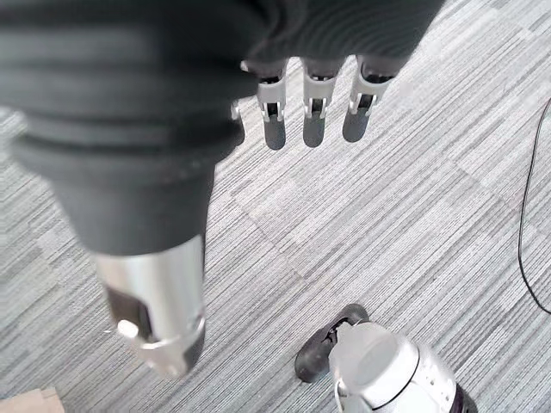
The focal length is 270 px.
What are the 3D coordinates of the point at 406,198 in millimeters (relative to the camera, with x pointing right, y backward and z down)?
(311, -585, -46)

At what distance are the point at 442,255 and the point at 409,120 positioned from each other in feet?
1.041

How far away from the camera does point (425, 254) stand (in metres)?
0.548

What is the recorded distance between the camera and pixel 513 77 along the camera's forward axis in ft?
2.070

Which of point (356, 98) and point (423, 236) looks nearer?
point (356, 98)

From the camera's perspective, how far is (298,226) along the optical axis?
1.947 feet

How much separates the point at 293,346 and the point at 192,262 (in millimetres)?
514

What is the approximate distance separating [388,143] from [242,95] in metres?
0.648

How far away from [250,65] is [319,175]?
0.511 m

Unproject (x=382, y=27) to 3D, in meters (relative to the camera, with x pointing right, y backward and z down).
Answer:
(0.032, -0.073, -0.051)

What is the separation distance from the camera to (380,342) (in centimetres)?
28.0

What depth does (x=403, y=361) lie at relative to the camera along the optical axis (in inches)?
9.48

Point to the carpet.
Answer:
(362,224)

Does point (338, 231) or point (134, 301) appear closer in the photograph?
point (134, 301)

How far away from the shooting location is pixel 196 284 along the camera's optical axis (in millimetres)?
80

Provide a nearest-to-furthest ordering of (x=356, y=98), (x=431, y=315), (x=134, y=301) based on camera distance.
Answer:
(x=134, y=301) < (x=356, y=98) < (x=431, y=315)

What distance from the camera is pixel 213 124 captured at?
0.061 metres

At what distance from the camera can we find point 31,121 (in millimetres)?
53
